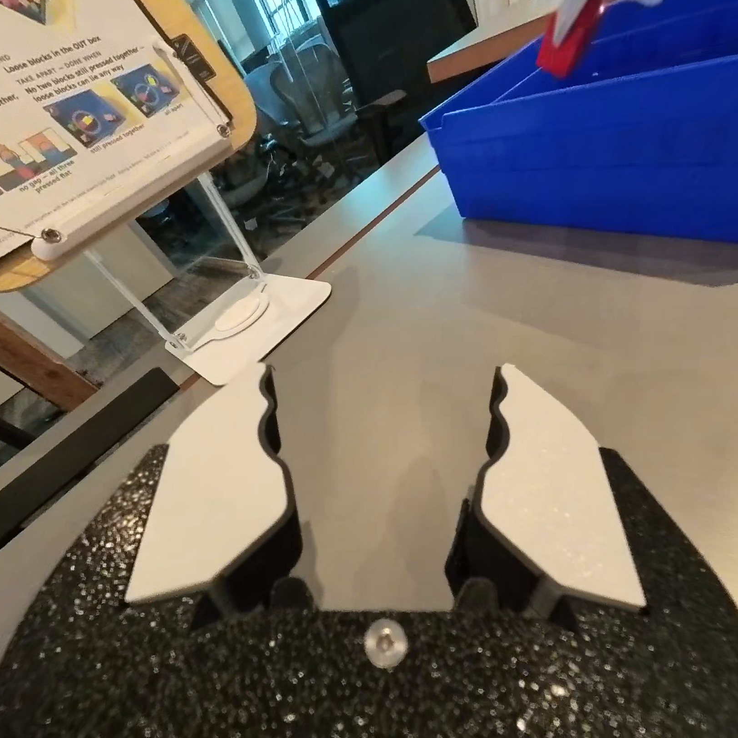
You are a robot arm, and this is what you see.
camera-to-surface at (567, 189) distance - 290 mm
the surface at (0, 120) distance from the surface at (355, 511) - 398 mm
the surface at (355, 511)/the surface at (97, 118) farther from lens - the surface at (97, 118)
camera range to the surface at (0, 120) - 303 mm
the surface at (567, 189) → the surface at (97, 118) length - 401 mm
